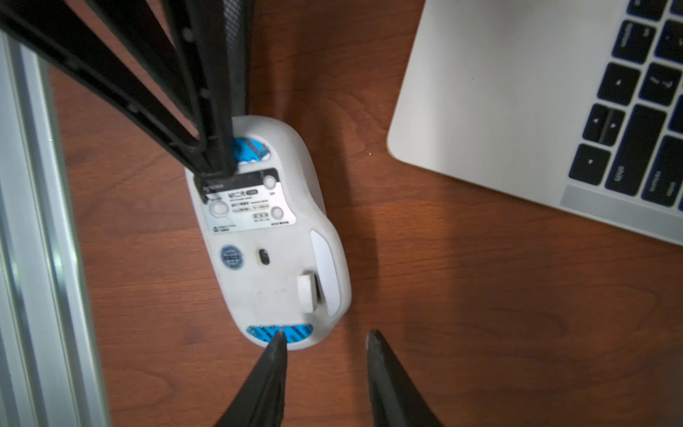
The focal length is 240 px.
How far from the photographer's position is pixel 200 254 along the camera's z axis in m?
0.144

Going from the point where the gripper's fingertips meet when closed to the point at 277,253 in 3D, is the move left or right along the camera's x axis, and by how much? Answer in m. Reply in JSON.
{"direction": "left", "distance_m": 0.024}

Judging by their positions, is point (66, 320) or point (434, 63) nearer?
point (434, 63)

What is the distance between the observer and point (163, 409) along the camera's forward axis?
6.10 inches

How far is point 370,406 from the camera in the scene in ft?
0.485

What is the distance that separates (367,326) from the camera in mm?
143

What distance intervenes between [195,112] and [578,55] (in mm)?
178

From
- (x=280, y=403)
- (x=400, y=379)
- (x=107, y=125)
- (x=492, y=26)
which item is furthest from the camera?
(x=107, y=125)

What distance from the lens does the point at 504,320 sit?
13.9 cm

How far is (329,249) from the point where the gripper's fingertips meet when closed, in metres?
0.036

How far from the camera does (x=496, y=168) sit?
12.6 centimetres

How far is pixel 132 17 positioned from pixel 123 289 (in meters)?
0.143

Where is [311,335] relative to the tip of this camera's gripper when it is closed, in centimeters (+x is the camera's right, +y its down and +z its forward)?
(-1.0, 0.5, 1.9)

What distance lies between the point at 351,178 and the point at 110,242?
151 mm

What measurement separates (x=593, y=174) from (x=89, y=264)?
291mm

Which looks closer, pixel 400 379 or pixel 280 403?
pixel 400 379

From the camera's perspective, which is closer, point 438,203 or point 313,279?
point 313,279

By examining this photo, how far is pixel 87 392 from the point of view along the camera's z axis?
0.155 metres

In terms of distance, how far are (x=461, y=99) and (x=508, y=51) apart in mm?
31

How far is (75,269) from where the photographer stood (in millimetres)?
149

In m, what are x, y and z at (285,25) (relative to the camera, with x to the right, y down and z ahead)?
(-0.024, -0.094, 0.131)

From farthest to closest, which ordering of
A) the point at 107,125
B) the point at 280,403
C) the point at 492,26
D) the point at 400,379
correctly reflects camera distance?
the point at 107,125 > the point at 492,26 > the point at 280,403 > the point at 400,379

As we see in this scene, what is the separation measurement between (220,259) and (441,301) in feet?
0.403

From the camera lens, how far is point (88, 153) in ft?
0.467

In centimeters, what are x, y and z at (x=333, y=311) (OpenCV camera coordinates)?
(0.1, 4.4, 11.1)

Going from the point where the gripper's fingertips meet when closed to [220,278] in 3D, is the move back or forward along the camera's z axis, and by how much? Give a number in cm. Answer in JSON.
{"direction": "forward", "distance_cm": 1.8}

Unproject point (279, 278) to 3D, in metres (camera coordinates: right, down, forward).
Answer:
(-0.023, 0.029, 0.109)
